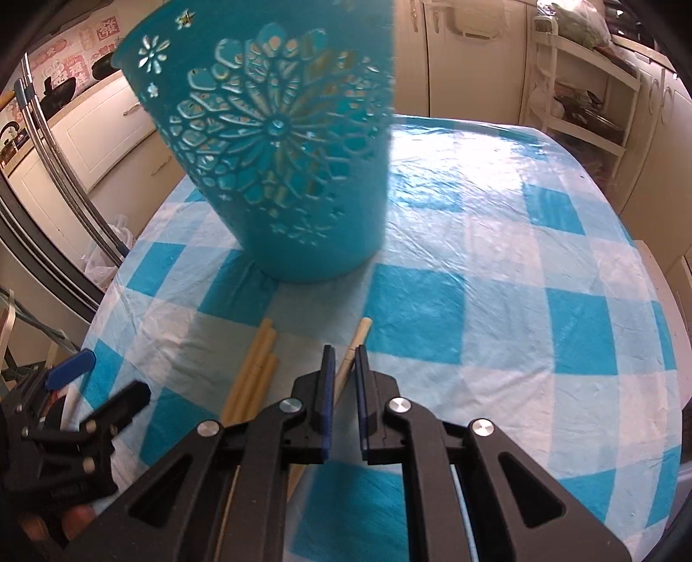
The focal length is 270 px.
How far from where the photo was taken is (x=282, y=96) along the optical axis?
0.066 m

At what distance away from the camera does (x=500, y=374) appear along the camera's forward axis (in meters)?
0.112

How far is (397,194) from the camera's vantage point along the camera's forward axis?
7.70 inches

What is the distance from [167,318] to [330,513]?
165 mm

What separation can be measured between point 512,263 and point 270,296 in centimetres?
15.5

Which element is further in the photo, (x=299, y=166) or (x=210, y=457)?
(x=299, y=166)

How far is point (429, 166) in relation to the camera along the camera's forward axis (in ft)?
0.694

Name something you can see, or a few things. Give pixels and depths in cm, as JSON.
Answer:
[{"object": "teal cut-out basket", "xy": [281, 164], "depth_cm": 8.9}, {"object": "single chopstick", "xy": [361, 331], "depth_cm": 13.6}]

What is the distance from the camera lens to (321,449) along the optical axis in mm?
67

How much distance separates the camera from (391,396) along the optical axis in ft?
0.290

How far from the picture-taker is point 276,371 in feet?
0.433

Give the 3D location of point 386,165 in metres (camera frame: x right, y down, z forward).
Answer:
(0.020, -0.062, 0.121)

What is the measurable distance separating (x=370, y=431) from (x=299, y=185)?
9.3 cm

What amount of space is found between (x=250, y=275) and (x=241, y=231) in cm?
5.1

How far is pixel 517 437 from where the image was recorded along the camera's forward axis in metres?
0.092

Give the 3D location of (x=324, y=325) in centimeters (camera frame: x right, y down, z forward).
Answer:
(-1.2, 2.0, 14.4)

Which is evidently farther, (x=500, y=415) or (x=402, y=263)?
(x=402, y=263)

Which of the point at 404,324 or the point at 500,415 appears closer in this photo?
the point at 500,415
